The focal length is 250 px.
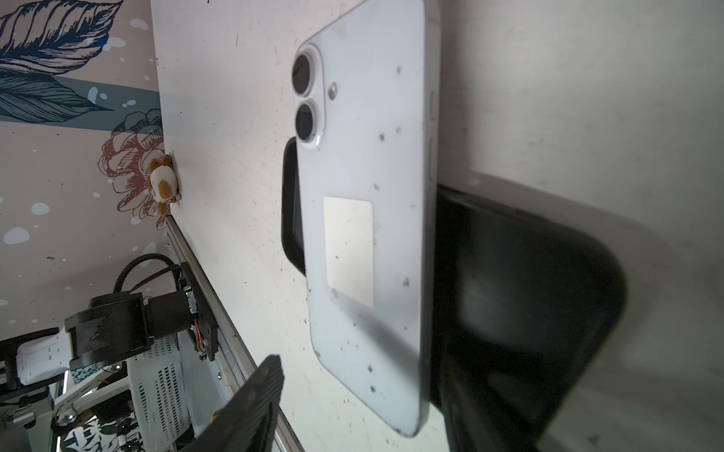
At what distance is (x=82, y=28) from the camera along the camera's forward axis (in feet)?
1.514

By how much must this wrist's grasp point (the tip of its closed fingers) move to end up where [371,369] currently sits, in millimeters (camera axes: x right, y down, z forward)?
(6, 6, 11)

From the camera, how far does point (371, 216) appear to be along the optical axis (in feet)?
0.302

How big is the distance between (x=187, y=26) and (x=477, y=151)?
0.386 meters

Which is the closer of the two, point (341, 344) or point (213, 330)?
point (341, 344)

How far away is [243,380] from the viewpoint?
12.18 inches

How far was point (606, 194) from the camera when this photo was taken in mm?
61

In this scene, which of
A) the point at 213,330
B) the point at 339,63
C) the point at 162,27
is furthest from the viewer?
the point at 162,27

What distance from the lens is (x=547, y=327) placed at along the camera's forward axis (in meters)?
0.068

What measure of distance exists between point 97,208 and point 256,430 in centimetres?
72.6

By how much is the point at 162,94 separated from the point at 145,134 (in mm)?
142

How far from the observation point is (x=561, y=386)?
67 millimetres

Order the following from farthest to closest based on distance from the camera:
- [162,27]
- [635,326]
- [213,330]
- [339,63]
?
[162,27], [213,330], [339,63], [635,326]

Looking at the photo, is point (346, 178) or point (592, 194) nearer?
point (592, 194)

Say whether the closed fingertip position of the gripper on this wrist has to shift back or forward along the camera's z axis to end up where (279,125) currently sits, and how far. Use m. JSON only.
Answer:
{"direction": "forward", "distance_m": 0.076}

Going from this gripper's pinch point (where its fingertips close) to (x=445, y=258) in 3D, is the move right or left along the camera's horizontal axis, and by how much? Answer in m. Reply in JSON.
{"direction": "right", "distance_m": 0.030}

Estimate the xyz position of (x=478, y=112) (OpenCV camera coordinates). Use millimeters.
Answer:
(37, -32, 79)

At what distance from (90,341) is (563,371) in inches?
19.31

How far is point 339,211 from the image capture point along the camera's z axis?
4.12 inches

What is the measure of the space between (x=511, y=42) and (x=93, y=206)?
778 mm

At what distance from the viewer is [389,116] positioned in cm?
8.0

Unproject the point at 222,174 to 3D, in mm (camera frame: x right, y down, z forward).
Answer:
(-148, -47, 273)

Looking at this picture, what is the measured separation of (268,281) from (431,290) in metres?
0.171

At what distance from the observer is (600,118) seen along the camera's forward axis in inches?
2.37

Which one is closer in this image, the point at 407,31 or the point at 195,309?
the point at 407,31

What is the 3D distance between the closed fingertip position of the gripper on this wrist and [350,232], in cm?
4.7

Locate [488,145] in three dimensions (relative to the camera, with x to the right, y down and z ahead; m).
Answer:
(0.039, -0.022, 0.079)
